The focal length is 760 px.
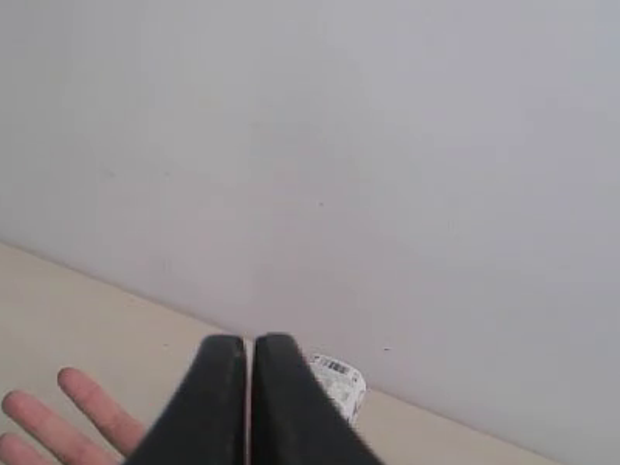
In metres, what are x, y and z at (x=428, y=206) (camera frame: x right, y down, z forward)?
(0.105, -0.023, 0.692)

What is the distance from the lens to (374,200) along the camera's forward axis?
70.7 cm

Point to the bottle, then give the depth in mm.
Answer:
(341, 382), 640 mm

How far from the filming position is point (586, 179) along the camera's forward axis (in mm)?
642

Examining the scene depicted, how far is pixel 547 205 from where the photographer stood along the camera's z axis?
659 millimetres

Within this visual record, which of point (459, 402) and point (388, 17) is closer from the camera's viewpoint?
point (388, 17)

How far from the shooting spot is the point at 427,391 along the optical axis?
2.463 feet

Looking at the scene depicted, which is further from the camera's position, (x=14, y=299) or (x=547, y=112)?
(x=14, y=299)

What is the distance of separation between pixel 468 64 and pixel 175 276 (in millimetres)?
369

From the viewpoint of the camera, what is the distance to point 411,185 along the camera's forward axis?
27.20 inches

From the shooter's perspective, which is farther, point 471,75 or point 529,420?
point 529,420

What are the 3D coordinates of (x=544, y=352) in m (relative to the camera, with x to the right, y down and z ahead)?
(0.203, 0.104, 0.701)

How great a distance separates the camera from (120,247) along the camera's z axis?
817mm

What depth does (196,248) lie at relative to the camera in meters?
0.786

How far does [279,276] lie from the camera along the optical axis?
30.09 inches

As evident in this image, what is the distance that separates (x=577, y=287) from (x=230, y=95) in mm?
350

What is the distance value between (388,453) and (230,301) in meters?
0.221

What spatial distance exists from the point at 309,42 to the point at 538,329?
32.2 cm
